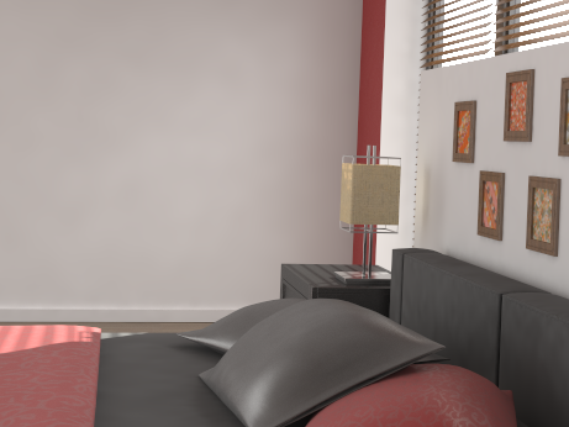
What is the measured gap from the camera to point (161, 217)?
5.47 m

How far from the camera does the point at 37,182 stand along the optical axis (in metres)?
5.37

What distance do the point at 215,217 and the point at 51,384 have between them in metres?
3.01

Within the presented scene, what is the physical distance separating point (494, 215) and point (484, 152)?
0.22m

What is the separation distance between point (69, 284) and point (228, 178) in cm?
92

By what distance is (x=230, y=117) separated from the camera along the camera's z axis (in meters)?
5.48

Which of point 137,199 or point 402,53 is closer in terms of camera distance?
point 402,53

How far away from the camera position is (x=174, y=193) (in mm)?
5472

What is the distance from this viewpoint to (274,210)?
555 cm

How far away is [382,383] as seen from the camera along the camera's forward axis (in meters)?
2.19

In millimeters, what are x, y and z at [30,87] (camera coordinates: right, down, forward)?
(-1214, -610, 5330)

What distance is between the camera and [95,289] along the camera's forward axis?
17.9 ft

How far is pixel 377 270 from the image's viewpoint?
14.1 ft

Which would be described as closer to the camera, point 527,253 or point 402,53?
point 527,253

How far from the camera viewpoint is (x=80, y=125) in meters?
5.38

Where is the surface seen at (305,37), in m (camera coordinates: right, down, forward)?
(0.11, -0.89, 5.51)

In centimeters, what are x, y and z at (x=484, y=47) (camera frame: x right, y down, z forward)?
(81, -68, 438)

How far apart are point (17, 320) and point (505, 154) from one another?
3004 mm

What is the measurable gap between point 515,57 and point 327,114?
250 centimetres

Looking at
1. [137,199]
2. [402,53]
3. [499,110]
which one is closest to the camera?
[499,110]

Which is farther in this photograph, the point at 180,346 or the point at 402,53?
the point at 402,53

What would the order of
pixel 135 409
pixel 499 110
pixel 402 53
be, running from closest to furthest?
pixel 135 409 < pixel 499 110 < pixel 402 53

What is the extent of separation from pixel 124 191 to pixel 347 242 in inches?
45.3
